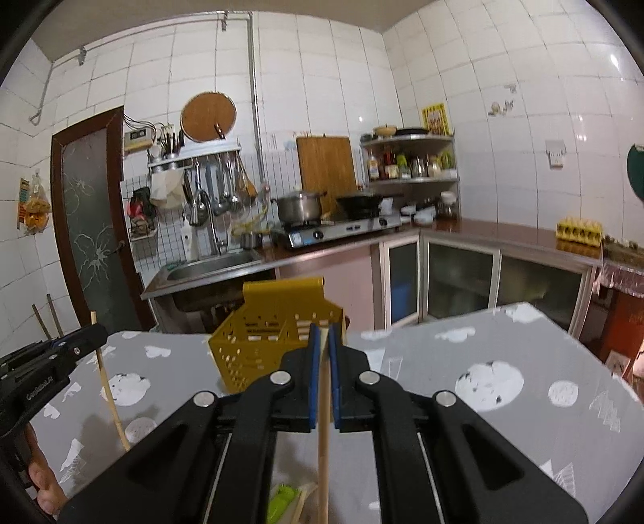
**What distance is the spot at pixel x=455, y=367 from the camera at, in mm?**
around 313 mm

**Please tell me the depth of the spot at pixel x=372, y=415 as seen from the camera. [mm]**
around 66 mm

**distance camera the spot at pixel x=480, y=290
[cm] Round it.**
around 115 cm

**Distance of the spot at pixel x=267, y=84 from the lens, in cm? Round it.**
around 139 cm

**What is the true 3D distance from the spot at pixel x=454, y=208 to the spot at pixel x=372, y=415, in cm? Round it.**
around 194 cm

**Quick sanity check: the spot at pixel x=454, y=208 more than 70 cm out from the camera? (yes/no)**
yes

